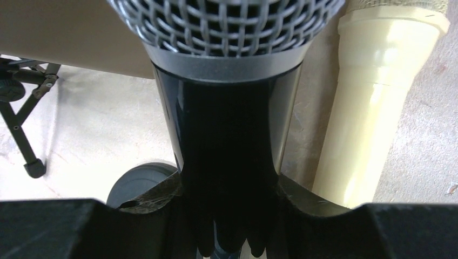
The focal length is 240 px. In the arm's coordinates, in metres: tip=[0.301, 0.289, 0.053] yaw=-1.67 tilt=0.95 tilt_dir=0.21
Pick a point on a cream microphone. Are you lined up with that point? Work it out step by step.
Cream microphone: pixel (391, 29)
Spot straight below the gripper: (230, 174)
Error right in the picture ≈ 0.088 m
Error up in the picture ≈ 0.072 m
Picture right, in the arm's axes = (cos(yaw), sin(yaw)) = (cos(-1.67), sin(-1.67)) = (-0.099, -0.995)
Picture up, in the arm's axes = (-sin(yaw), cos(yaw)) = (0.995, -0.099)
Move = error right × picture right + error up × picture up = 0.088 × (-0.099, -0.995) + 0.072 × (0.995, -0.099) = (0.063, -0.095) m
Target = tip + move = (0.301, 0.289) + (0.063, -0.095) = (0.364, 0.194) m
Distance to move = √(0.063² + (-0.095)²) = 0.114 m
Lined up (within 0.02 m)? 0.114 ≥ 0.02, so no
